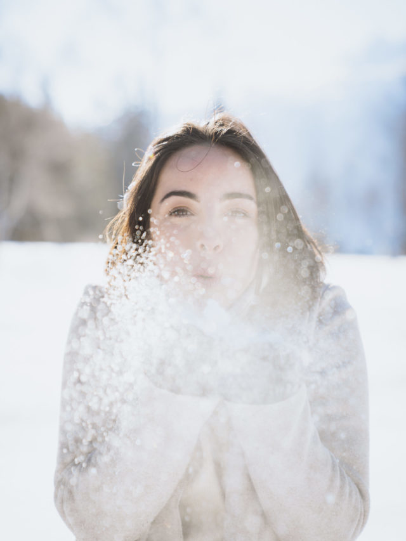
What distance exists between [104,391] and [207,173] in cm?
61

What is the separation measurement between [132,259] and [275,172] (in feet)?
1.73

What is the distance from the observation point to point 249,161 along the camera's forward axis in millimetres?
1337

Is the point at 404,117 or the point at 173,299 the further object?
the point at 404,117

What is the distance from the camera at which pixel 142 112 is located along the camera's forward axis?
1123 inches

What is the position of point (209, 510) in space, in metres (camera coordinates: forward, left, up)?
(1.14, -0.02, -0.61)

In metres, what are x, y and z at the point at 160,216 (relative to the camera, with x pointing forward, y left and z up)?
(1.23, 0.11, 0.15)

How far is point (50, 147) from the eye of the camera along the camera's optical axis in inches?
914

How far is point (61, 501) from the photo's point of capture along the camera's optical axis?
40.1 inches

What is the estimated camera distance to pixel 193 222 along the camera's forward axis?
1.15 metres

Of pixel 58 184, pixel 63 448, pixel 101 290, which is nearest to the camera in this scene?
pixel 63 448

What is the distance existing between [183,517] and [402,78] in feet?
99.7

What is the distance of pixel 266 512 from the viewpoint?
3.34 ft

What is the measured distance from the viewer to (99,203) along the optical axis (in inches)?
1025

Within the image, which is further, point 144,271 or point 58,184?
point 58,184

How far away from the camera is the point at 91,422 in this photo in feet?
3.49

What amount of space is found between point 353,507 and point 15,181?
80.4ft

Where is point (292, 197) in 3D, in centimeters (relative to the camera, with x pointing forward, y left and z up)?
(151, -30, 24)

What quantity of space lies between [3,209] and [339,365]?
24445 mm

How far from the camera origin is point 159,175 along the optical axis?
134 cm

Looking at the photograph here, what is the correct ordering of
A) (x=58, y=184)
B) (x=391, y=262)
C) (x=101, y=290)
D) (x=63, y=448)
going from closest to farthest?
(x=63, y=448)
(x=101, y=290)
(x=391, y=262)
(x=58, y=184)

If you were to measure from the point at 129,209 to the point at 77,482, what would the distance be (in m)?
0.80

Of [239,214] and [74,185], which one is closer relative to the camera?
[239,214]
